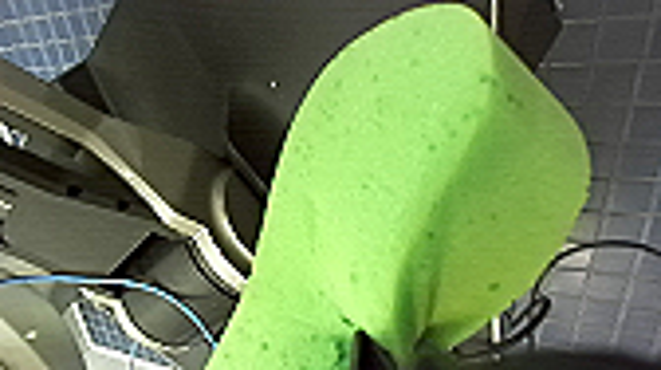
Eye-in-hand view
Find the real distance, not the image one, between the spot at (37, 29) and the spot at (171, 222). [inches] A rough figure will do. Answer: Just about 33 inches.
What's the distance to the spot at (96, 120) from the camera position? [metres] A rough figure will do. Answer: Somewhere near 0.25 metres.
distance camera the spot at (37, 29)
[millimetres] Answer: Around 774 millimetres.
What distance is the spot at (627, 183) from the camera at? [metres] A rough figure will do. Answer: The camera is 0.47 metres from the spot at (627, 183).
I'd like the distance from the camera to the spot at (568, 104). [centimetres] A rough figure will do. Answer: Around 46 centimetres.
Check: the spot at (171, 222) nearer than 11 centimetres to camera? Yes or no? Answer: No.
